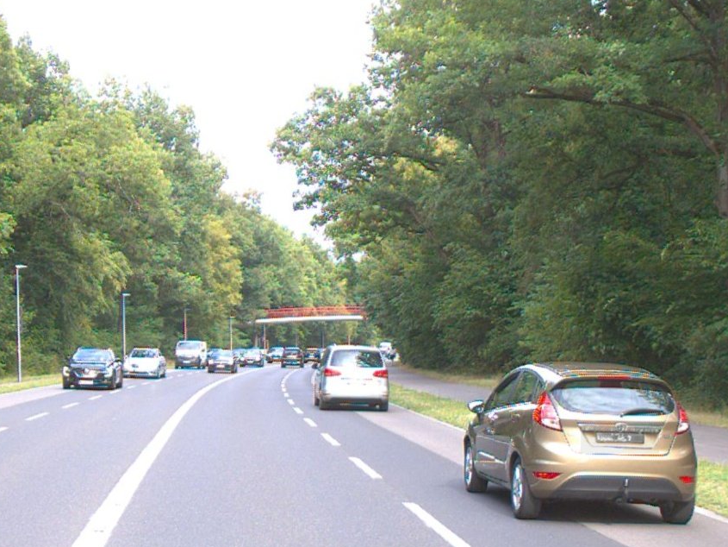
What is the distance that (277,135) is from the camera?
74985mm

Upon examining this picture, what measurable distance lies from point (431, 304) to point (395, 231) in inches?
217

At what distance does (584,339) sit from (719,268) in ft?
38.0

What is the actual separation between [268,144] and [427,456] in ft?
184

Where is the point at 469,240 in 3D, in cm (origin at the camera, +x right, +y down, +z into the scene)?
(545, -164, 7398)

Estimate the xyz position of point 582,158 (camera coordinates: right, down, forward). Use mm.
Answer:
(6553, -3295, 43018)

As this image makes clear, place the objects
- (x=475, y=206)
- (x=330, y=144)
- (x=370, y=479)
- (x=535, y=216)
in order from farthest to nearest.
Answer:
(x=330, y=144) > (x=475, y=206) > (x=535, y=216) > (x=370, y=479)

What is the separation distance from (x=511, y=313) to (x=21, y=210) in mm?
26902

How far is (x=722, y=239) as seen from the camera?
113 ft

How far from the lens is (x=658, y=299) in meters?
38.7

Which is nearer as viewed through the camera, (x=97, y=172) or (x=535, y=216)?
(x=535, y=216)

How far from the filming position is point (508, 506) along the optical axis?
562 inches

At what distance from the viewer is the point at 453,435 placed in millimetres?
26777

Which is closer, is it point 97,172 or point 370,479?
point 370,479

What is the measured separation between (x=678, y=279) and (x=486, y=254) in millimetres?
35453

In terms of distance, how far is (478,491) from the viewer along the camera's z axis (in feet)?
51.7

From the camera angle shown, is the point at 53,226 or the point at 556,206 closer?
the point at 556,206

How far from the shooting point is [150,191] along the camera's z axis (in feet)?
234

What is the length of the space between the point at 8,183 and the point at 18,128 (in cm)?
728

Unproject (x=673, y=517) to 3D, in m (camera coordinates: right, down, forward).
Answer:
(3.00, 2.26, 13.76)

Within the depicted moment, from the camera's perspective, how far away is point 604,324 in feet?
146

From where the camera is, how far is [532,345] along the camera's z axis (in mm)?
54129

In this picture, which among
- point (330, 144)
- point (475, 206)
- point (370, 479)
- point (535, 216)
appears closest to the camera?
point (370, 479)
